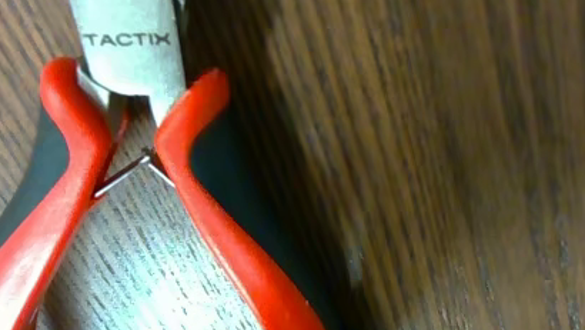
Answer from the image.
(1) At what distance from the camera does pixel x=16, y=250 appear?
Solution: It's roughly 7.6 centimeters from the lens.
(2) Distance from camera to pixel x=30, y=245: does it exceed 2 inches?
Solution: yes
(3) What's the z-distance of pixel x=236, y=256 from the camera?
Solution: 7.6 centimeters.
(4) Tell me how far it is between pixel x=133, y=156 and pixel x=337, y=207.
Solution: They're about 3.6 centimeters apart.
